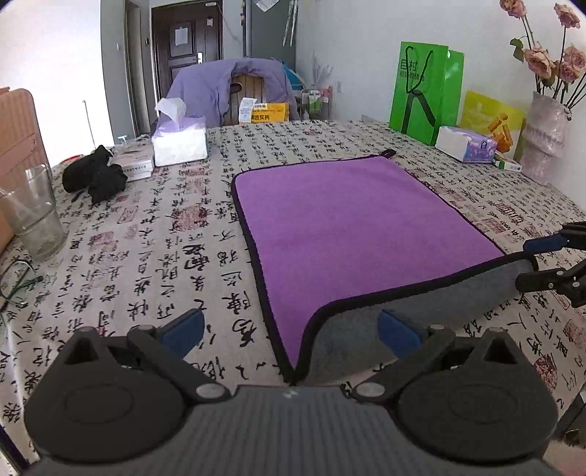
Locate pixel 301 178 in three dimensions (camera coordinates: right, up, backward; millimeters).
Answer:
(15, 96, -396)

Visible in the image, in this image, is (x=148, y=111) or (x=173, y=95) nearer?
(x=173, y=95)

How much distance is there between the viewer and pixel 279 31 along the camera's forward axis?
2384mm

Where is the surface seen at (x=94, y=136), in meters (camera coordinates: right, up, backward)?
(-2.004, 1.098, -2.107)

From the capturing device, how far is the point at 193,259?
26.4 centimetres

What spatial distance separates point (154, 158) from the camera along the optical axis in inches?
17.43

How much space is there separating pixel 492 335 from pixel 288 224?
0.248 m

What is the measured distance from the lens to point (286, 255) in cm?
26.4

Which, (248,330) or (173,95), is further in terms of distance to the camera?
(173,95)

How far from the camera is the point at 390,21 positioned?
3.379ft

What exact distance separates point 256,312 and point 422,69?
0.703 meters

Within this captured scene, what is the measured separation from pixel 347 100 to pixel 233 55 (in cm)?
326.2

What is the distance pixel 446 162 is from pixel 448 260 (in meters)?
0.364

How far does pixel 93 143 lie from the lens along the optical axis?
2146 millimetres

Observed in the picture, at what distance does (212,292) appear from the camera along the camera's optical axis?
0.760 feet

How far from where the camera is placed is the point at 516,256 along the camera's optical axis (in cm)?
21.1

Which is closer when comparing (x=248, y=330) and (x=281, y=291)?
(x=248, y=330)

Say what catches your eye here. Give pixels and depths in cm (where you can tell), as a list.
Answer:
- calligraphy-print cloth [147,256]: 26.3 cm
- green bag [425,92]: 56.1 cm
- purple towel [352,220]: 31.5 cm
- black cloth [98,178]: 34.5 cm
- glass [33,216]
